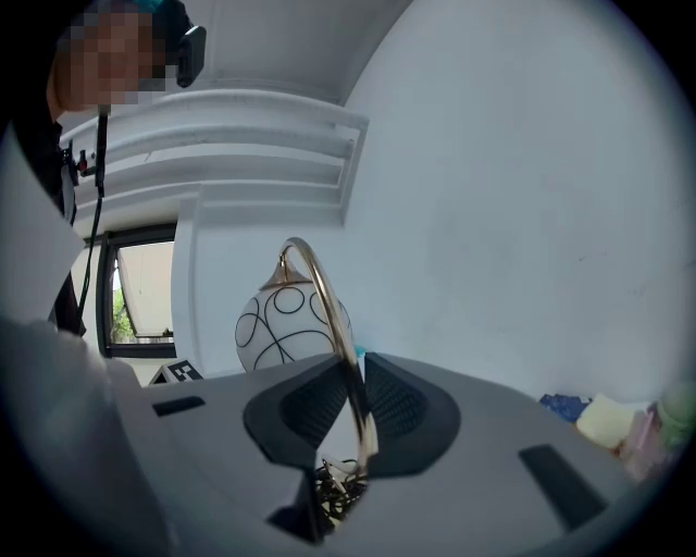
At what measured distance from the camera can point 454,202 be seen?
1.381 ft

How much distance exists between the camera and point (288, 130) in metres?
0.696

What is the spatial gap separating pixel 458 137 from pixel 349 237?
2.499 feet

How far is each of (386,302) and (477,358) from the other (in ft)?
1.437

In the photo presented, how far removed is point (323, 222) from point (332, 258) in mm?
251

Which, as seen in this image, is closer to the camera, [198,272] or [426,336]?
[426,336]

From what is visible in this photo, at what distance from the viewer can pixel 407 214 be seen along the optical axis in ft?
1.955

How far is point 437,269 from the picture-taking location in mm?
499

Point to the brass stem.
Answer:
(326, 293)

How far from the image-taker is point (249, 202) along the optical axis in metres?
0.865

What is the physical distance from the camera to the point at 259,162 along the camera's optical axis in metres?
0.841

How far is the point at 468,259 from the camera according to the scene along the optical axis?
404 mm

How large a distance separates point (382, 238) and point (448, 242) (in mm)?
334

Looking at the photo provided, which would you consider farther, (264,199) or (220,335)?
(264,199)

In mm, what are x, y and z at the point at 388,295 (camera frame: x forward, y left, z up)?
(731, -172, -91)

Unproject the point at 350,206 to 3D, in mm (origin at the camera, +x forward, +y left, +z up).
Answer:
(973, 1, 428)

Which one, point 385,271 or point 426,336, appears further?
point 385,271

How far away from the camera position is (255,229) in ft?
2.818
